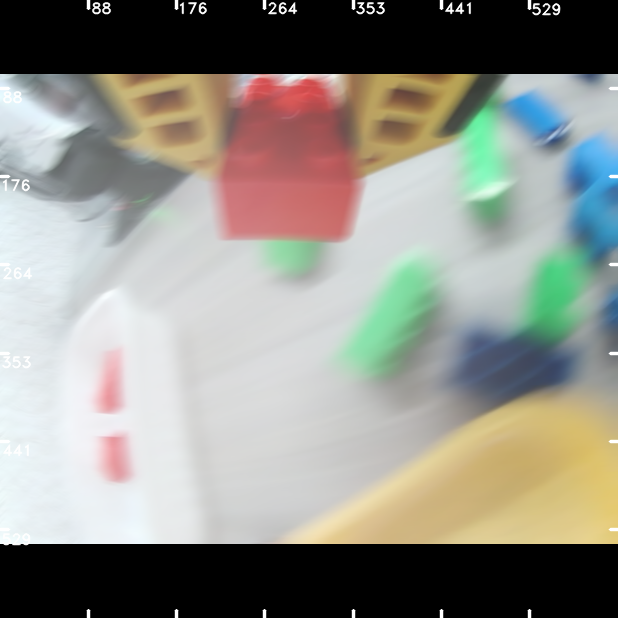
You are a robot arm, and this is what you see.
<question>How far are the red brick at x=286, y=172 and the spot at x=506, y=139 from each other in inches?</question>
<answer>Approx. 7.2 inches.</answer>
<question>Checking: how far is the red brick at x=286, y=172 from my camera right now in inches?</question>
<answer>Approx. 2.5 inches.</answer>
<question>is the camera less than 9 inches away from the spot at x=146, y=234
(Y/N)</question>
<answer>N.</answer>
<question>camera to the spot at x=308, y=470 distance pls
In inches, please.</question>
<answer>Approx. 7.1 inches.</answer>
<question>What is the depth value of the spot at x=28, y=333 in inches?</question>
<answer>Approx. 16.1 inches.</answer>
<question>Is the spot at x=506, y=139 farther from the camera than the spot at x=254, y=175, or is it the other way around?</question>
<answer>The spot at x=506, y=139.</answer>
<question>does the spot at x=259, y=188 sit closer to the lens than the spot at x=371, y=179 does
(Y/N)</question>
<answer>Y.</answer>
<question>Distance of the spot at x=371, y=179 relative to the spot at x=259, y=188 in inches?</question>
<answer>Approx. 6.4 inches.</answer>
